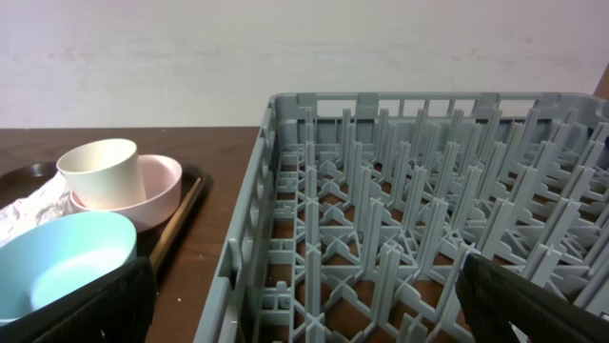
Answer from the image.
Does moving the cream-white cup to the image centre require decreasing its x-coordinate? No.
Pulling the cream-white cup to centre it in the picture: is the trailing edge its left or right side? Left.
